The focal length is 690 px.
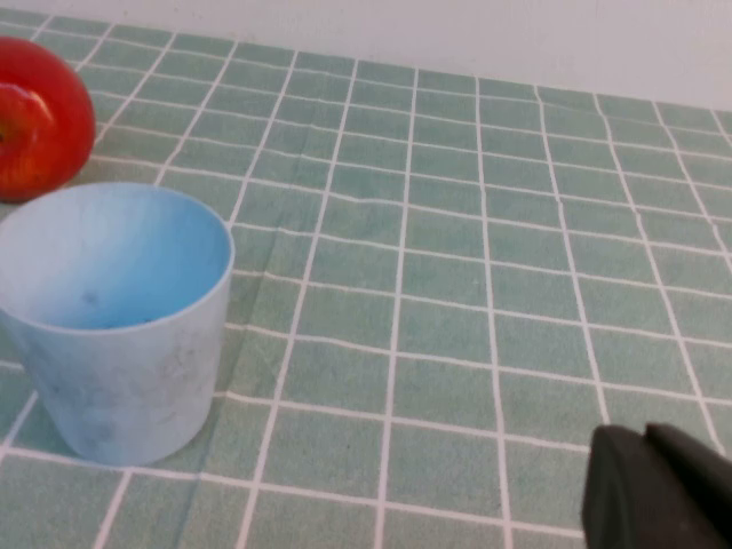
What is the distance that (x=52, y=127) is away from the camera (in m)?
0.347

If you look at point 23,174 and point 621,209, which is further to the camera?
point 621,209

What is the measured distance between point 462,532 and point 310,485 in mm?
60

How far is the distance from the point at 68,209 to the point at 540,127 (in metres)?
0.351

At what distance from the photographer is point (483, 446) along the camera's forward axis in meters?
0.292

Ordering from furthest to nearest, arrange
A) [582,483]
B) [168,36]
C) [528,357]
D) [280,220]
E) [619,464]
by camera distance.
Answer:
[168,36]
[280,220]
[528,357]
[582,483]
[619,464]

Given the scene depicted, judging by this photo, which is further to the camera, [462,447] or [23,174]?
[23,174]

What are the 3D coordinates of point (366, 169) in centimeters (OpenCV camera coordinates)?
(0.6, -7.1, 43.4)

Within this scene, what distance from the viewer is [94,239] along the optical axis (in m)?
0.262

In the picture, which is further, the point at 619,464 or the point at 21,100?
the point at 21,100

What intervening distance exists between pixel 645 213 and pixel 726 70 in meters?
0.181

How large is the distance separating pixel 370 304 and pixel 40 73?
19.8cm

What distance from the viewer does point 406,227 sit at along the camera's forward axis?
0.396 metres

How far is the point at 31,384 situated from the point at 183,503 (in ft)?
0.280

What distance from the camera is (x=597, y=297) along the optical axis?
371 millimetres

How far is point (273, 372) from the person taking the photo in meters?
0.307

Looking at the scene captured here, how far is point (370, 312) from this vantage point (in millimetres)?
341

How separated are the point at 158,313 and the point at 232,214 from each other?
0.373 feet

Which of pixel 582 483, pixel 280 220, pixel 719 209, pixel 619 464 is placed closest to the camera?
pixel 619 464

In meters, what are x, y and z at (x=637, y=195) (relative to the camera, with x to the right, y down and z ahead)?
(0.180, -0.056, 0.448)

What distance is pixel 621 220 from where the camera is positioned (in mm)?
425

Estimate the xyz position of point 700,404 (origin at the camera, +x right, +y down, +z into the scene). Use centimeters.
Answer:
(16.0, 5.7, 32.4)

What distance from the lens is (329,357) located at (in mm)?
317
